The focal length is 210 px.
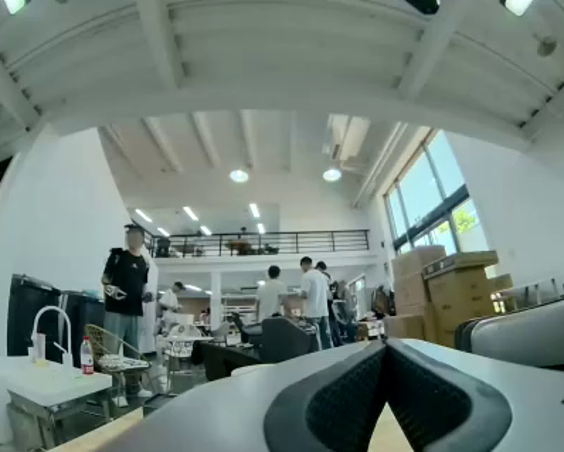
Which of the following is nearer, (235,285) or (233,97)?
(233,97)

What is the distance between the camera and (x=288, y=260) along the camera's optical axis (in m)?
5.668

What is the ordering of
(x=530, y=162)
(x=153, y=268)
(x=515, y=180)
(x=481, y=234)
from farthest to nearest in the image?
(x=153, y=268) → (x=481, y=234) → (x=515, y=180) → (x=530, y=162)

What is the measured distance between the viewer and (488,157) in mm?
2091

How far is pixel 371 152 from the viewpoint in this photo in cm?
544.1

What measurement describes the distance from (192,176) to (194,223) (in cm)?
145.1

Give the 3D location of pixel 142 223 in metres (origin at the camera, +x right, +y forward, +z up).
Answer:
(-4.485, 6.645, 0.112)

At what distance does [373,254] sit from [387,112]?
5.151 m

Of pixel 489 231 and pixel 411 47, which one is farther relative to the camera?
pixel 489 231

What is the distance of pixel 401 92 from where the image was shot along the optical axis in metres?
1.426

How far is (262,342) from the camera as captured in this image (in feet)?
4.954

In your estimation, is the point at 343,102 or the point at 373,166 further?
the point at 373,166

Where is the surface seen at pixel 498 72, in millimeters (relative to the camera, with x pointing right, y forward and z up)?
(1778, 1037, 1426)

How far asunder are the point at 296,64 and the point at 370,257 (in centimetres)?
559.2

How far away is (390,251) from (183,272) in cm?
572.4

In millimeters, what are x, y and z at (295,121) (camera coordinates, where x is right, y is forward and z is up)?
(243, 4923, 2522)

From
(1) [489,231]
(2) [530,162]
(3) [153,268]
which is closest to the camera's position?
(2) [530,162]

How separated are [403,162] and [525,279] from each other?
3.979 metres

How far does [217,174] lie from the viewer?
673.8cm

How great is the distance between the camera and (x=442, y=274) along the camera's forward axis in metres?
1.778

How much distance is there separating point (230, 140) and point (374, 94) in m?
5.176

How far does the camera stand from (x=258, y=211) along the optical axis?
664.8 centimetres

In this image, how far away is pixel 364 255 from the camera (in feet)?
19.524
